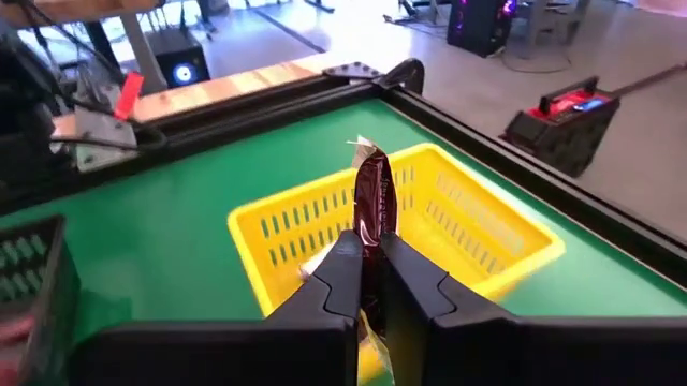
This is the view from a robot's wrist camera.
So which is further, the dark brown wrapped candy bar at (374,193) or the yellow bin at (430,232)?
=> yellow bin
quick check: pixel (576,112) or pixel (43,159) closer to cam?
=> pixel (43,159)
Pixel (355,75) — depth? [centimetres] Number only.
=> 45.3
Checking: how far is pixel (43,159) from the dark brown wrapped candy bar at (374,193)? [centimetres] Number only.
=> 32.6
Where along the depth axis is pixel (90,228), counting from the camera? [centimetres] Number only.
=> 28.3
